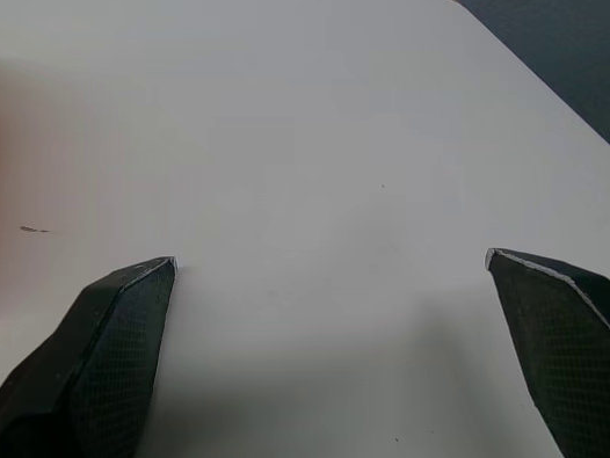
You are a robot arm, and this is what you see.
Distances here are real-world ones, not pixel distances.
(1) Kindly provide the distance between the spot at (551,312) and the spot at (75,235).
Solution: Roughly 10.1 cm in a straight line.
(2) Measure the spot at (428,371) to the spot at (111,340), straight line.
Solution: I get 7.2 cm.
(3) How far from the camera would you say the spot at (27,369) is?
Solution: The camera is 6.1 cm from the spot at (27,369).
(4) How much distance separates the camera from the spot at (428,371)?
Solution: Roughly 10.8 cm.
